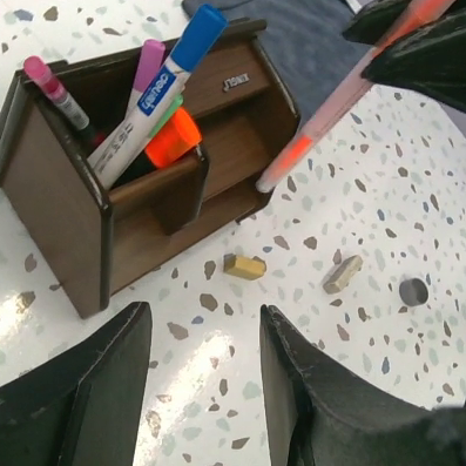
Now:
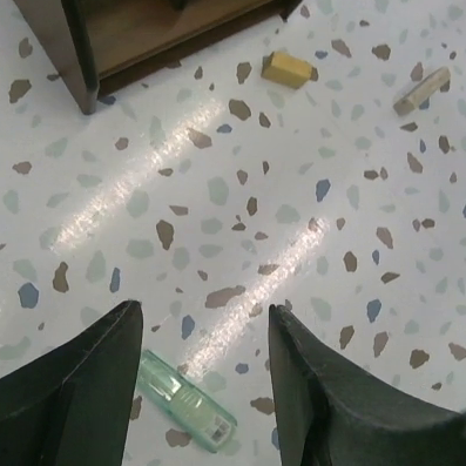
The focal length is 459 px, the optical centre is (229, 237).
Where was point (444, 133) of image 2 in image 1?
[361, 305]
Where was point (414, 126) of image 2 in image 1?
[340, 301]
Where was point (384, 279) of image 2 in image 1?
hidden
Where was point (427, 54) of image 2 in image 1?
[343, 242]
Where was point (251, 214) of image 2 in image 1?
[223, 394]
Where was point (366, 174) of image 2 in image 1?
hidden
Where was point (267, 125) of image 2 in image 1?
[230, 313]
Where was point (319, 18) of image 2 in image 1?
[263, 219]
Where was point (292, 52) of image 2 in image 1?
[246, 249]
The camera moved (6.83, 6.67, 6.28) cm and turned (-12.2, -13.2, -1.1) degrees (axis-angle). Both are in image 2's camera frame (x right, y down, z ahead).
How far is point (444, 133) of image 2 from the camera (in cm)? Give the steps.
In image 1: (361, 305)
Lens distortion: small
With the camera's turn undone = (361, 305) rotated by (12.2, 13.2, 1.1) degrees = (484, 212)
Shift in y = 212 - 133 = 79 px
Pixels from centre = 212 - 237 = -25 px
Depth = (focal length · move down - pixels from centre · move ahead) / shift = (459 · 6.67 - (-25) · 6.28) / 79 = (3061.53 - (-157)) / 79 = 3218.53 / 79 = 40.7 cm
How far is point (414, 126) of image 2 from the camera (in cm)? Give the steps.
In image 1: (340, 301)
Lens distortion: small
With the camera's turn undone = (340, 301) rotated by (12.2, 13.2, 1.1) degrees = (459, 207)
Shift in y = 207 - 126 = 81 px
Pixels from centre = 207 - 237 = -30 px
Depth = (focal length · move down - pixels from centre · move ahead) / shift = (459 · 6.67 - (-30) · 6.28) / 81 = (3061.53 - (-188.4)) / 81 = 3249.93 / 81 = 40.1 cm
